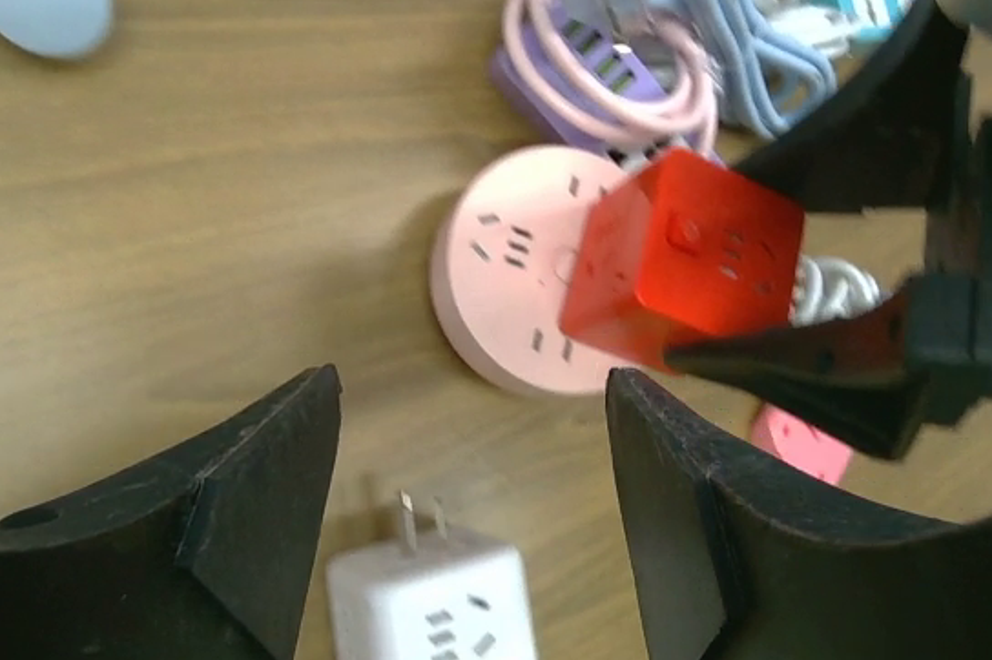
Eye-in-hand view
How much jaw opening does the red cube adapter near (688, 256) require, in inches? 3.1 inches
